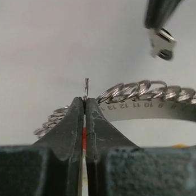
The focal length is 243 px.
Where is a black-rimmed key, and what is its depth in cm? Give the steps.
Position in the image: (160, 43)
Edge pixels: (150, 45), (176, 44)
Span in pixels = √((176 - 150)² + (45 - 44)²) = 26 px
Actual span ≈ 1.9 cm
Depth = focal length × actual span / span in pixels = 243 × 1.9 / 26 = 17.8 cm
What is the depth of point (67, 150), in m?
0.071
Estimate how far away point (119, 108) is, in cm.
15.0
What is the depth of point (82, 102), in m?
0.134
